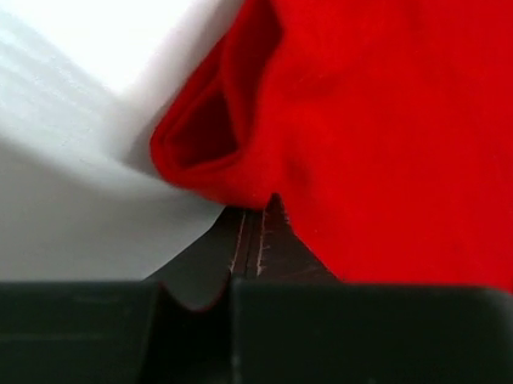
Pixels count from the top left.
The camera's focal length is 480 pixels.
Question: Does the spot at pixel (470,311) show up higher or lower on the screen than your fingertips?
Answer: Lower.

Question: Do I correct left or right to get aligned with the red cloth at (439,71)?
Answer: Right.

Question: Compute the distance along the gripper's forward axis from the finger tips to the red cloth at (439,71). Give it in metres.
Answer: 0.060 m.

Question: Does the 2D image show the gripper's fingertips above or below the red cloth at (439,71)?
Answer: Below.

